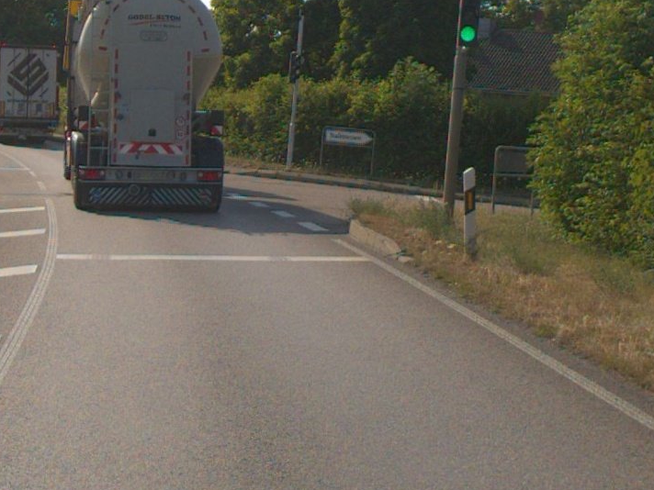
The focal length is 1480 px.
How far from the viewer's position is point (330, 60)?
1931 inches

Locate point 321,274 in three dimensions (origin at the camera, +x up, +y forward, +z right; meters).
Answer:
(-0.28, 15.31, -0.05)

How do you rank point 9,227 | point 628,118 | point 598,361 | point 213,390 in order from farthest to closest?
point 9,227
point 628,118
point 598,361
point 213,390

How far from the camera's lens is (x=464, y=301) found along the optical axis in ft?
43.8

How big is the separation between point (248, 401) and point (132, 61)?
16683mm

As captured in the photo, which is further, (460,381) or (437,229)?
(437,229)

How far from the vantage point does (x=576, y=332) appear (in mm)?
11087

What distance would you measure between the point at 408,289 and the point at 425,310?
1561mm

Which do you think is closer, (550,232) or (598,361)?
(598,361)

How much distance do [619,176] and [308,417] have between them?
11361mm

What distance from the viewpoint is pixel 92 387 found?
8581mm

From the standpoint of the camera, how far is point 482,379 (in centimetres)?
925

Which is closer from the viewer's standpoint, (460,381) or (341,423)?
(341,423)

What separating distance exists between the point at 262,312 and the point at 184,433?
16.0ft

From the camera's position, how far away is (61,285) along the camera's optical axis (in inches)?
542

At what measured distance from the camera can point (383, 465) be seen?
22.6 ft

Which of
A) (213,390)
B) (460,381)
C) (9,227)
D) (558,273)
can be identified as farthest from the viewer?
(9,227)

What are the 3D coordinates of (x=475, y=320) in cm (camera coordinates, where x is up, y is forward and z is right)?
(-56, 1192, 116)

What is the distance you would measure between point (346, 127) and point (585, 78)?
24363mm

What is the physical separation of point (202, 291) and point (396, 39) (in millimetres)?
33939

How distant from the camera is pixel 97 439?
7.18 metres

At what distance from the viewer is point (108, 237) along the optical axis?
63.8 feet

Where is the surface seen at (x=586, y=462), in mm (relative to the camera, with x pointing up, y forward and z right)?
(-953, 7074, 1198)
